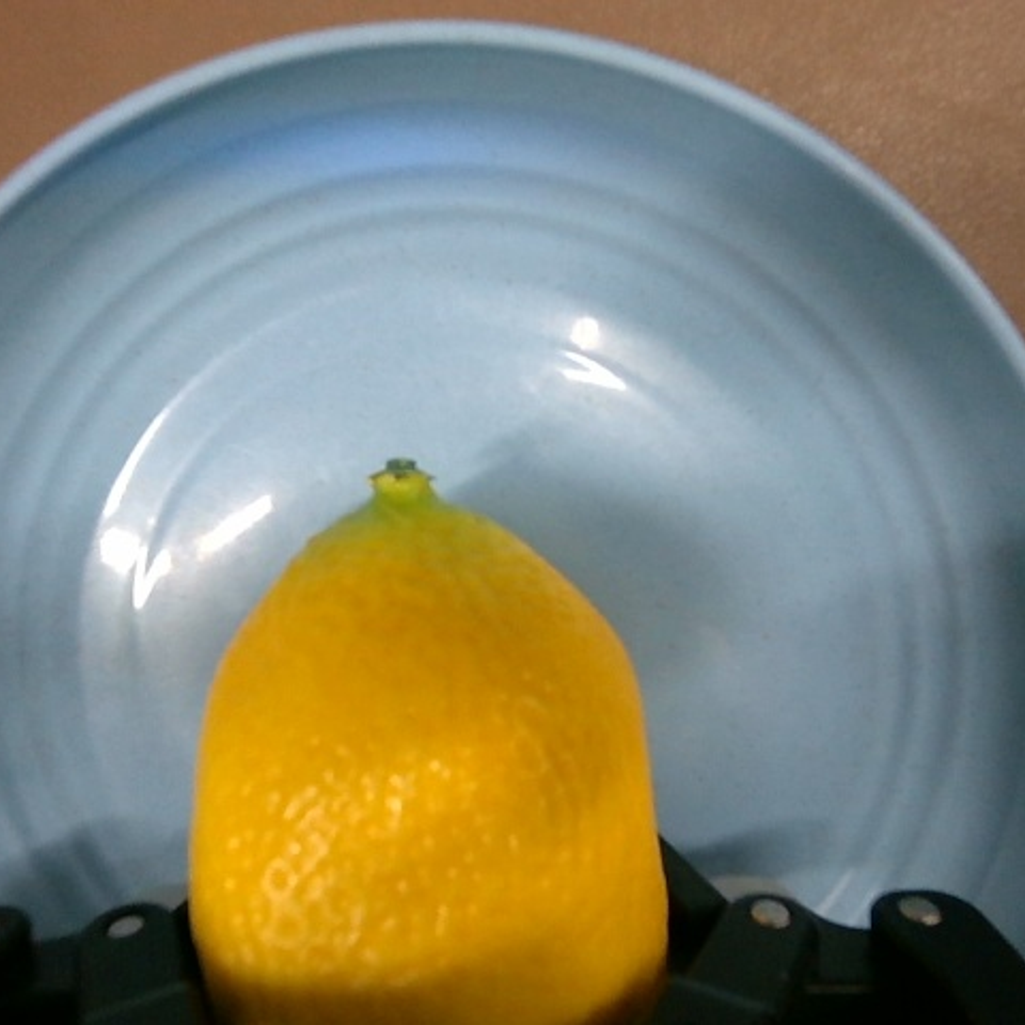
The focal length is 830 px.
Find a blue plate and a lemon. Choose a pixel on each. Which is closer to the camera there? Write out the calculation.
Blue plate: pixel (532, 261), depth ≈ 12.5 cm
Lemon: pixel (423, 844), depth ≈ 8.2 cm
Depths: 8.2 < 12.5
Answer: lemon
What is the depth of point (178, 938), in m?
0.10
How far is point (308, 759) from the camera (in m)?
0.09
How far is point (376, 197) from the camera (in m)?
0.12
